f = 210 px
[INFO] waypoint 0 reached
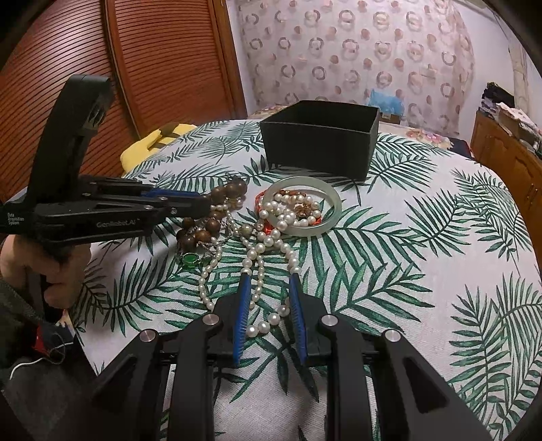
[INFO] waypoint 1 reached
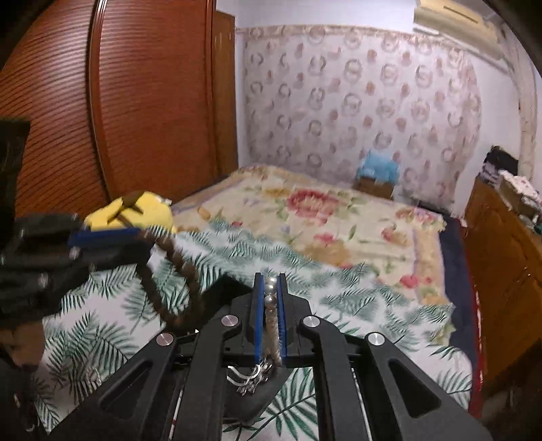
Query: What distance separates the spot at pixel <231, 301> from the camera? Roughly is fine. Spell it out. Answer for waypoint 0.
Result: nine centimetres
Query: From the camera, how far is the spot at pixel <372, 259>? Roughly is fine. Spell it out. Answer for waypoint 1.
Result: seventy-three centimetres
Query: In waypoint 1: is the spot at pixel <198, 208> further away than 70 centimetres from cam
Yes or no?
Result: yes
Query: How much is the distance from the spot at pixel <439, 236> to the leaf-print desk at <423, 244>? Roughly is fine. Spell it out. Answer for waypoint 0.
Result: two centimetres
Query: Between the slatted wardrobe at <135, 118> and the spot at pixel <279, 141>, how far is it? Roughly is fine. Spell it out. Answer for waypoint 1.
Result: one hundred fifty-three centimetres
